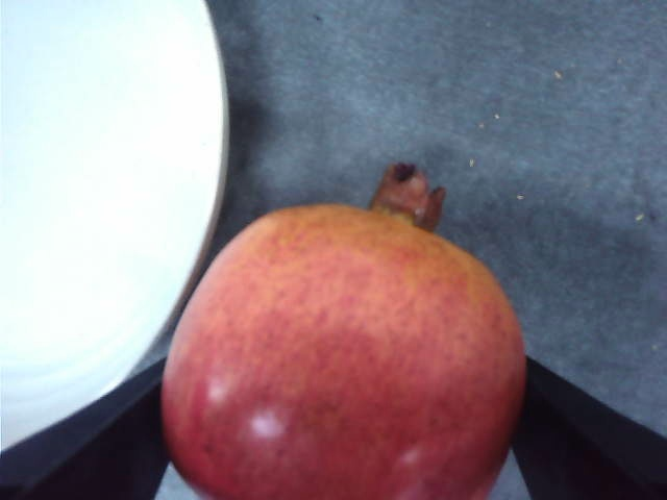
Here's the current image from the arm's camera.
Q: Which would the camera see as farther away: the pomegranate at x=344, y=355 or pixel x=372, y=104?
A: That's pixel x=372, y=104.
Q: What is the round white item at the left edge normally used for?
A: Serving food
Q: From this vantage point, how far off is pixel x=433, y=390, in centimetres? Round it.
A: The depth is 7 cm.
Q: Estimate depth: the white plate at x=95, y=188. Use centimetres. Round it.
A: About 16 cm from the camera.
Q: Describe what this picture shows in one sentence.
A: A red-orange pomegranate sits between two dark gripper fingers on a grey surface, with part of a round white plate to its left.
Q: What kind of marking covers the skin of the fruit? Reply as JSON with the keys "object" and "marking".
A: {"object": "fruit", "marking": "small dark speckles"}
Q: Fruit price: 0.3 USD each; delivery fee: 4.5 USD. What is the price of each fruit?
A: 0.3 USD
